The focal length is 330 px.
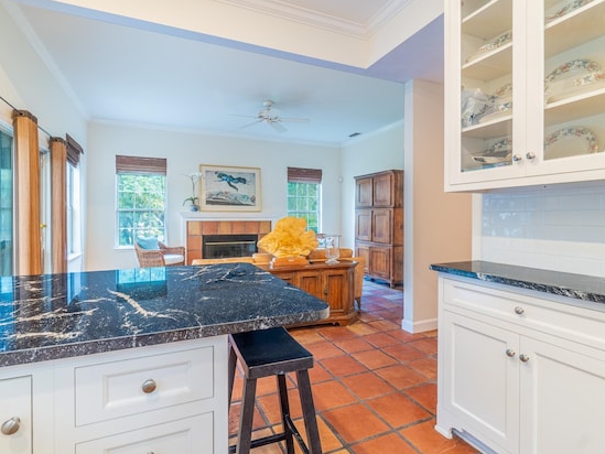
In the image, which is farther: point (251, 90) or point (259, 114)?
point (259, 114)

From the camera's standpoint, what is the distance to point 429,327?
11.0 ft

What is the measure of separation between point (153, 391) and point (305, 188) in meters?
6.48

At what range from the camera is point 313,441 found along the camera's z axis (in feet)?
4.14

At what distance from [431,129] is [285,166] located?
388 centimetres

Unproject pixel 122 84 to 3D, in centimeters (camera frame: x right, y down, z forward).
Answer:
(-224, -178, 404)

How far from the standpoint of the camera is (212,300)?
1071 millimetres

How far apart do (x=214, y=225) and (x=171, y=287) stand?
4.91 metres

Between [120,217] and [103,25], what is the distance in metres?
3.66

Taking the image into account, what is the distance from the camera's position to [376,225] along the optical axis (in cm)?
559

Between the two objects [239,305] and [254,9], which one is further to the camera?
[254,9]

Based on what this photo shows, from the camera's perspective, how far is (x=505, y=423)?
4.77 ft

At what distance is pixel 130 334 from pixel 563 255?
1.91 metres

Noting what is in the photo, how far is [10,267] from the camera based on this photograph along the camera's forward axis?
280 centimetres

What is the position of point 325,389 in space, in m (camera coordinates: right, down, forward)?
(0.16, 1.10, 2.23)

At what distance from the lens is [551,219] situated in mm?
1699

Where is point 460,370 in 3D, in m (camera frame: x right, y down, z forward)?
(0.79, 0.73, 1.67)

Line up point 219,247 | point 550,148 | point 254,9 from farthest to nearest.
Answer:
1. point 219,247
2. point 254,9
3. point 550,148

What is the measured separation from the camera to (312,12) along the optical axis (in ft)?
8.48

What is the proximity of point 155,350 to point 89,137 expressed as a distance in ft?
19.5

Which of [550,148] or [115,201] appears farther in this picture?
[115,201]

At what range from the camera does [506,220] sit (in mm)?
1892

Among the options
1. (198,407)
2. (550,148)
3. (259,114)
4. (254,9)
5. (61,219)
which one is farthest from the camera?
(259,114)
